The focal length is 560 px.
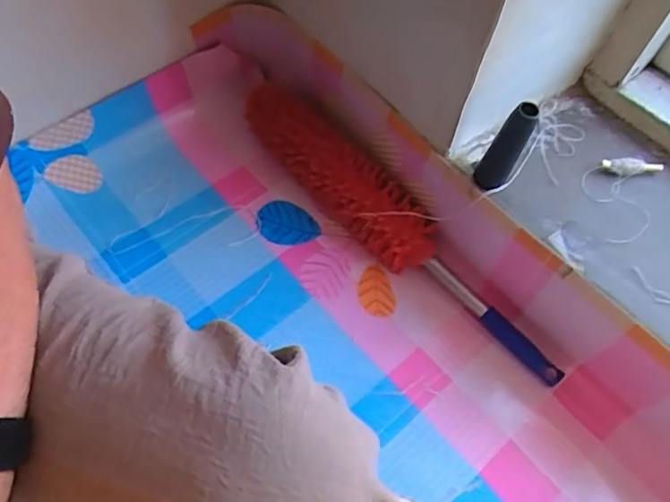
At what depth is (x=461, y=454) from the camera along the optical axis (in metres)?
0.636

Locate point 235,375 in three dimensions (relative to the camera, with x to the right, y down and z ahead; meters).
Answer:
(-0.042, 0.052, 0.238)

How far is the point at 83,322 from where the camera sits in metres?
0.262

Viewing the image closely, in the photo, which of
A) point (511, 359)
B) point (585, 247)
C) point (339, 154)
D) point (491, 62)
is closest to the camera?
point (491, 62)

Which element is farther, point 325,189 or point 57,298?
point 325,189

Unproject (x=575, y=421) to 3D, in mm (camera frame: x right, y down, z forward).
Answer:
(285, 202, 666)

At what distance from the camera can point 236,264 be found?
0.762 meters

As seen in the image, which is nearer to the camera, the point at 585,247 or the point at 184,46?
the point at 585,247

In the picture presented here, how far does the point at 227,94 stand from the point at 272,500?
2.350 feet

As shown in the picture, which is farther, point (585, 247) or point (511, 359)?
point (511, 359)

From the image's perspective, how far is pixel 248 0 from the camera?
79.6 cm

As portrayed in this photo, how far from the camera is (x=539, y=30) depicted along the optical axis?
0.493 meters

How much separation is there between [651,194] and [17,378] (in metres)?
0.618

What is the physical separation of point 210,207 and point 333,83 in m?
0.251

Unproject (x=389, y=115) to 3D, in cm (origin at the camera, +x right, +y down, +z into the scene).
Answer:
(6.8, -17.1, 70.6)

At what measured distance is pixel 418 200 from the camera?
2.308ft

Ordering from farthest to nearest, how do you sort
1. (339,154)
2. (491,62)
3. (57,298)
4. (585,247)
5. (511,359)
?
(339,154) → (511,359) → (585,247) → (491,62) → (57,298)

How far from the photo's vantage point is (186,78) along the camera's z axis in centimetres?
81.2

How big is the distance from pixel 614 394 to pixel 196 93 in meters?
0.677

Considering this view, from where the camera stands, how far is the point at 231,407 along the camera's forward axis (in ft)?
0.743

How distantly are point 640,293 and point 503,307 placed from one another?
173mm

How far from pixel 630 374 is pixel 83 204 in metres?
0.720

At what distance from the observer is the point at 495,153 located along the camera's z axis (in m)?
0.574
